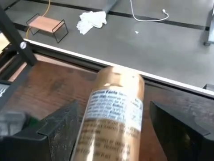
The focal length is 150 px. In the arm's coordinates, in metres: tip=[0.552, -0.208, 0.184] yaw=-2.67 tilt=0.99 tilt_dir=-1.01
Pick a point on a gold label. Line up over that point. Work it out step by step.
Gold label: pixel (115, 111)
Spot straight below the gripper: (116, 105)
Gap right in the picture ≈ -0.001 m
Gap up in the picture ≈ -0.012 m
Picture right, in the arm's axes = (cos(yaw), sin(yaw)) = (cos(-2.67), sin(-2.67)) = (-0.891, -0.454)
Picture up, in the arm's axes = (-sin(yaw), cos(yaw)) = (0.454, -0.891)
Move = gap right * picture right + gap up * picture up = -0.001 * (-0.891, -0.454) + (-0.012) * (0.454, -0.891) = (-0.005, 0.011) m
Target = tip + move = (0.552, -0.208) + (-0.005, 0.011) = (0.547, -0.197) m
Length of the move = sqrt((-0.005)^2 + 0.011^2) = 0.012 m
Lined up already (within 0.02 m)? 0.012 < 0.02, so yes
